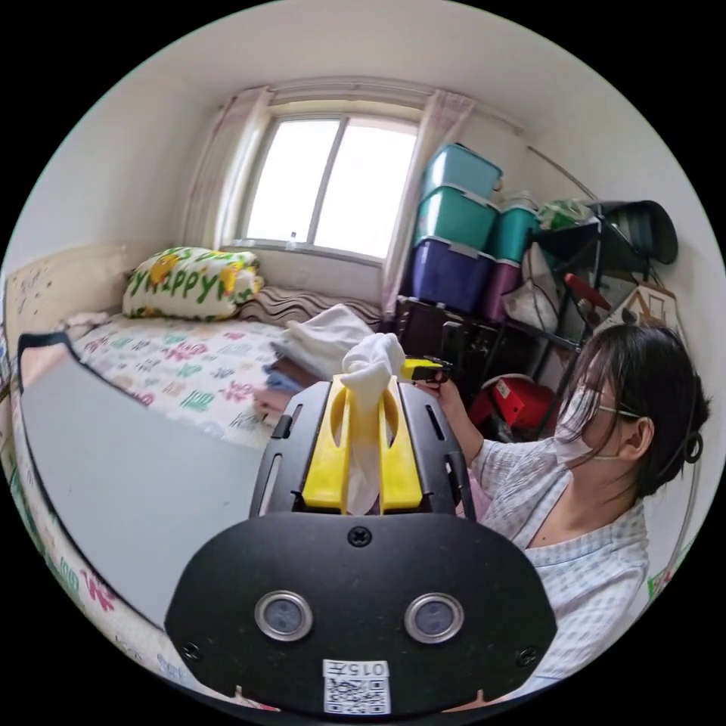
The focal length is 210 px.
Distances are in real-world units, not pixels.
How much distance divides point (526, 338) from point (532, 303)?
1.268ft

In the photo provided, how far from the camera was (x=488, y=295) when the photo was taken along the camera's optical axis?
0.934 m

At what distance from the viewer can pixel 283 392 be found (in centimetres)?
54.2

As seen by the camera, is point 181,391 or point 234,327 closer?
point 181,391

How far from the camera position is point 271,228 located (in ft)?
4.744

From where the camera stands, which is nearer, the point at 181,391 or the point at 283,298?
the point at 181,391

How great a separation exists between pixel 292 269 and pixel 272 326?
51.2cm

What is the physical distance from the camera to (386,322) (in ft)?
4.271

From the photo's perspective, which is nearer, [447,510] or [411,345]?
[447,510]

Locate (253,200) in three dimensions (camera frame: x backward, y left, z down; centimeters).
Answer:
(-132.1, 95.6, -145.1)

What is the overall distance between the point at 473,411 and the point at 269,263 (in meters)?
1.658

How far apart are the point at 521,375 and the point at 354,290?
1.186 m

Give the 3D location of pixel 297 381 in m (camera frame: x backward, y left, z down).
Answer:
(-0.525, 0.172, 0.031)

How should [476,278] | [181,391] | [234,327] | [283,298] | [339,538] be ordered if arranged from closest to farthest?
1. [339,538]
2. [181,391]
3. [476,278]
4. [234,327]
5. [283,298]

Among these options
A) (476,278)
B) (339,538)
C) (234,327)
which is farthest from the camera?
(234,327)

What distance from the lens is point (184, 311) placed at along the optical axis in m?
0.974

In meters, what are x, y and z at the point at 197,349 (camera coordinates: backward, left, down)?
(-0.733, 0.714, -0.083)

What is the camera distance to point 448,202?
2.541ft

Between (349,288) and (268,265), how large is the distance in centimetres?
64.5

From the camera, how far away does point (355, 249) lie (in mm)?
1505

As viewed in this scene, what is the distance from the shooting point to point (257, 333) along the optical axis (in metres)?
1.050

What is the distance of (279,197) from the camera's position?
1.341 m

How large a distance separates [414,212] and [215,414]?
1.422 m
